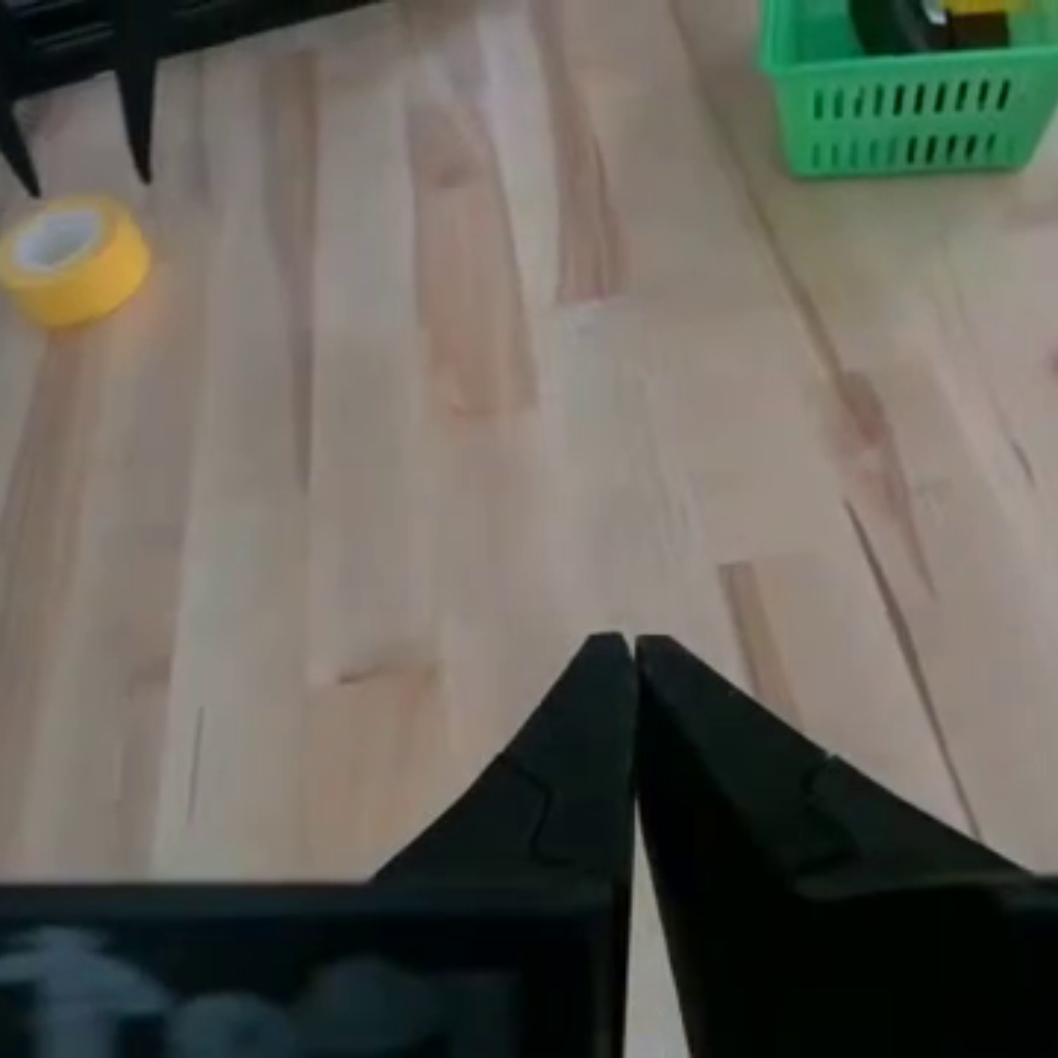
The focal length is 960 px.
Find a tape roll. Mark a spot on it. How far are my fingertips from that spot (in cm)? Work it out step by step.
Where the fingertips would meet: pixel (651, 682), depth ≈ 10.9 cm
Tape roll: pixel (72, 265), depth ≈ 40.6 cm
Forward = object depth - fingertip depth = 40.6 - 10.9 = 29.7 cm
Right of the fingertips ≈ -21.9 cm
Down from the fingertips ≈ -12.7 cm
Distance = √(forward² + right² + down²) = √(29.7² + (-21.9)² + (-12.7)²) = 39.0 cm
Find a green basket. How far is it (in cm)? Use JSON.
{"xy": [947, 113], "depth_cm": 34.5}
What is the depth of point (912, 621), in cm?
27.2
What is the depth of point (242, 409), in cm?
37.1
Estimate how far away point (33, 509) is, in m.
0.360
